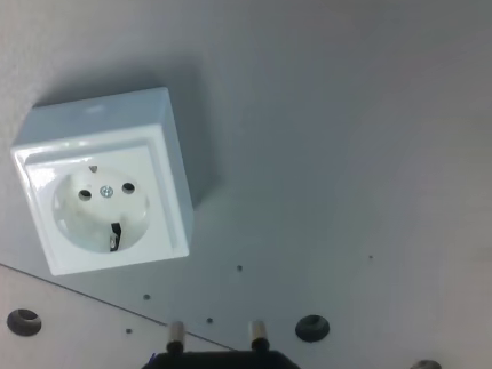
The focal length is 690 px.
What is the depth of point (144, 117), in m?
0.278
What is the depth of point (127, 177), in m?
0.290
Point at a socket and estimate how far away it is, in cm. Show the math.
Position in the image: (98, 161)
Edge pixels: (88, 99), (115, 266)
Size in the image = √((115 − 88)² + (266 − 99)²) = 169 px
Real size ≈ 7.3 cm
Distance from the camera = focal length × real size ÷ size in the image = 690 × 7.3 ÷ 169 = 29.8 cm
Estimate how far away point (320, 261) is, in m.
0.347
